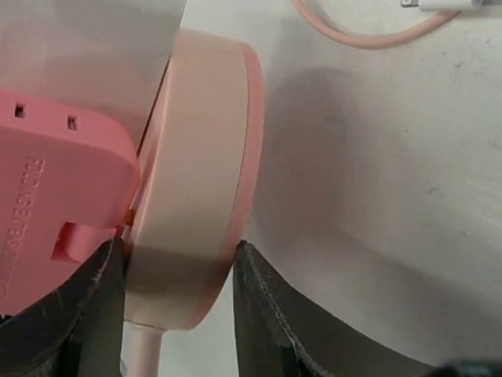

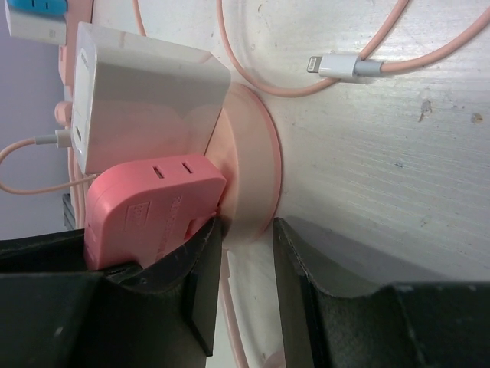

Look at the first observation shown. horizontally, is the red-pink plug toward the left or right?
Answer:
left
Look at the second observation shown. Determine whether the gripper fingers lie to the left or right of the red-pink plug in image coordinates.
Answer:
right
